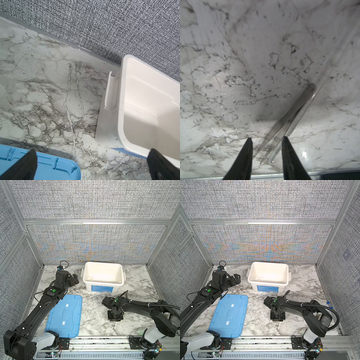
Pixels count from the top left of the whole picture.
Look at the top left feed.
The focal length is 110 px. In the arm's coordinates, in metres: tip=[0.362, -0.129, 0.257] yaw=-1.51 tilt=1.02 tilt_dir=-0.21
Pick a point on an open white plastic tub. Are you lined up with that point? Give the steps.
Open white plastic tub: pixel (121, 110)
Going straight down, the gripper lands at: (53, 157)
Offset right in the picture ≈ 0.100 m
Offset up in the picture ≈ 0.078 m
Picture right, in the arm's axes = (cos(yaw), sin(yaw)) = (cos(-1.51), sin(-1.51)) = (0.061, -0.998)
Picture up, in the arm's axes = (-sin(yaw), cos(yaw)) = (0.998, 0.061)
Move = offset right × picture right + offset up × picture up = 0.100 × (0.061, -0.998) + 0.078 × (0.998, 0.061) = (0.084, -0.095) m
Target = tip + move = (0.362, -0.129) + (0.084, -0.095) = (0.446, -0.224) m
Length of the move = √(0.084² + (-0.095)²) = 0.127 m
Lined up (within 0.02 m)? 0.127 ≥ 0.02, so no
